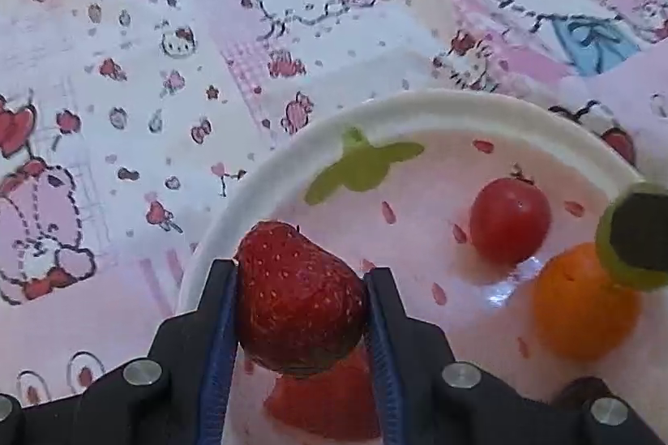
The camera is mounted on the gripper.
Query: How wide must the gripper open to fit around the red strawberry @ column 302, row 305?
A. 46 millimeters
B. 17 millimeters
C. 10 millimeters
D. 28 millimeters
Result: D.
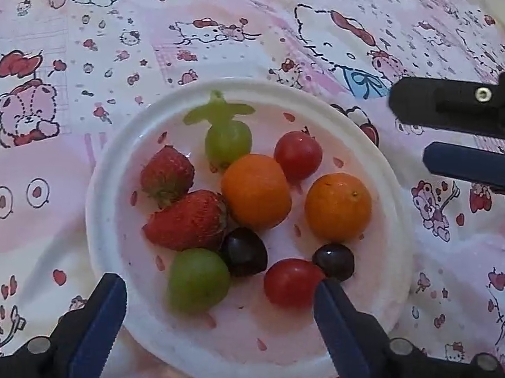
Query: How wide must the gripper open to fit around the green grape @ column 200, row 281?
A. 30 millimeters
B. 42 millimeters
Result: A.
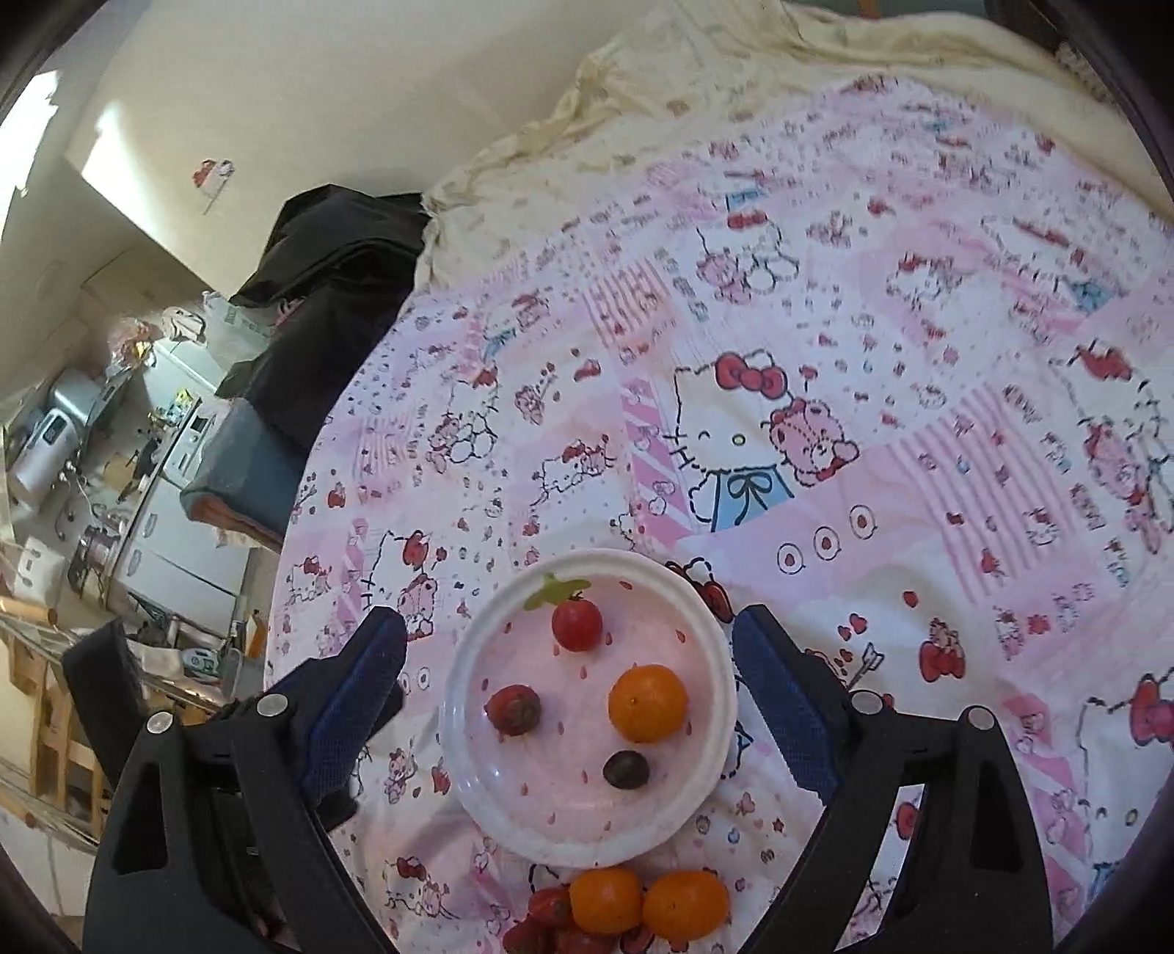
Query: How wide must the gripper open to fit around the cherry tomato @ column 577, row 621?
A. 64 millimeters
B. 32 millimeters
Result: B.
